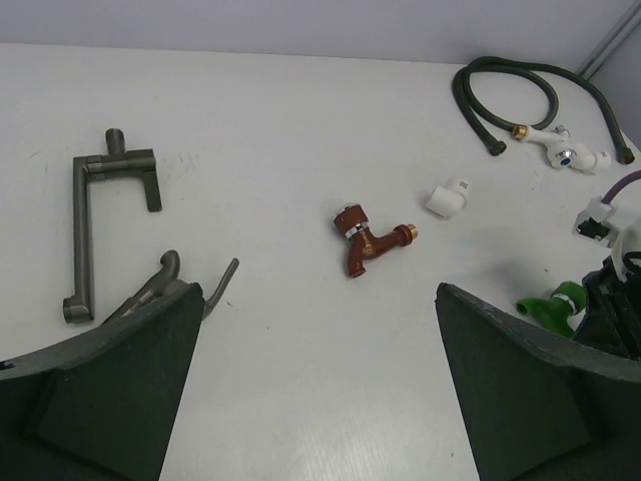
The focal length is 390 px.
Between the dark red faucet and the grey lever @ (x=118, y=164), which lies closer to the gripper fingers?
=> the dark red faucet
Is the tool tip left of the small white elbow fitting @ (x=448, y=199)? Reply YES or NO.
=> YES
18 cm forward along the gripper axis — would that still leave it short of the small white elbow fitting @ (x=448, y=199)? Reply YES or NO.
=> YES
